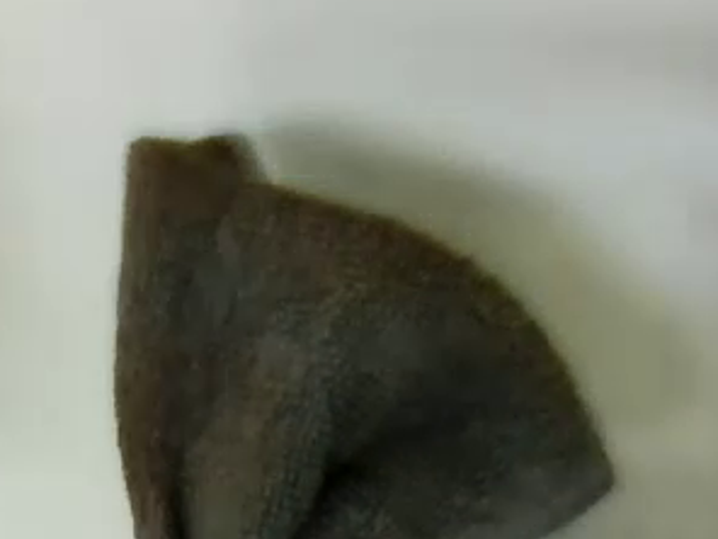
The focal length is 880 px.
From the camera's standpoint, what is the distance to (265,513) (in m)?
0.121

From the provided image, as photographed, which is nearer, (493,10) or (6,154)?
(493,10)

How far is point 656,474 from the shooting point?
205 millimetres

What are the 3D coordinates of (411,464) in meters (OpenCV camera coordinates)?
(0.008, 0.029, 0.132)

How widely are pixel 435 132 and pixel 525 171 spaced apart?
2.4 cm

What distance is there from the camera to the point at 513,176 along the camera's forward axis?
8.23 inches

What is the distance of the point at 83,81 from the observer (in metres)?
0.252

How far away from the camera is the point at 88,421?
0.892ft

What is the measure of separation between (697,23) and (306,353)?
4.89 inches

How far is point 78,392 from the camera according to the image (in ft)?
0.892

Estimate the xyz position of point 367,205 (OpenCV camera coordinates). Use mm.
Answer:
(2, -16, 224)

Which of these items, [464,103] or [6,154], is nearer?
[464,103]

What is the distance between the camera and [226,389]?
132mm

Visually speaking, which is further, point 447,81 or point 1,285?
point 1,285

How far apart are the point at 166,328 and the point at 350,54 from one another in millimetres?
109

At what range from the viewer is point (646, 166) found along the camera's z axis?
19.7cm

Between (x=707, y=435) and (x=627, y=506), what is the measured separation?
0.027 metres

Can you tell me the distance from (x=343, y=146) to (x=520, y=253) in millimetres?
52

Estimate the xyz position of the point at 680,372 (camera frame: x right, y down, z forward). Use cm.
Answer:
(7.6, 2.2, 20.0)

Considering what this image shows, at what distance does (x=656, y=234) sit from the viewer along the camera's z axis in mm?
198

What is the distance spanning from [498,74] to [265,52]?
0.062 metres
